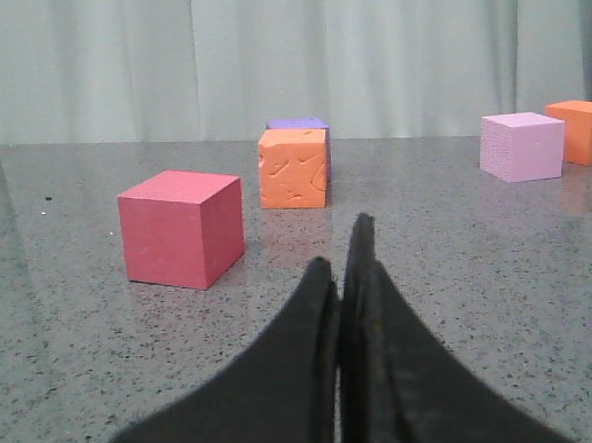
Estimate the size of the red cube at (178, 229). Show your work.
Physical size ≈ 8.1 cm
Edge pixels: (123, 233), (243, 226)
Apparent size = sqrt((243 - 123)^2 + (233 - 226)^2) = 120 px
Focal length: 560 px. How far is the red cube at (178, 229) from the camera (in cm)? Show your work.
Distance = focal length * physical size / apparent size = 560 * 8.1 / 120 = 37.8 cm
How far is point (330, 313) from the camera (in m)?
0.104
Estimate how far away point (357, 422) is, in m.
0.081
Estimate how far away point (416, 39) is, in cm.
75.9
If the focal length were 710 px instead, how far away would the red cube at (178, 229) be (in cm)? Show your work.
Distance = focal length * physical size / apparent size = 710 * 8.1 / 120 = 47.9 cm
